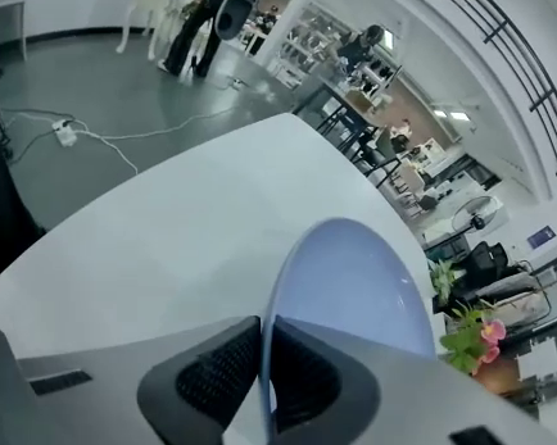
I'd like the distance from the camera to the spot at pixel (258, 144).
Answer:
0.33 m
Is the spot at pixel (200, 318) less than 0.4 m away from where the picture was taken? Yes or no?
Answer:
Yes
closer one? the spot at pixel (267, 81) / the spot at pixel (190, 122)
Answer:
The spot at pixel (190, 122)
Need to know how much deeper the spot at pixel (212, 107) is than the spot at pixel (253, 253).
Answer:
1.55 m
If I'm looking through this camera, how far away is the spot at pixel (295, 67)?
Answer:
3.59 m
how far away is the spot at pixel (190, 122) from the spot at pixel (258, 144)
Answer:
1.54 m
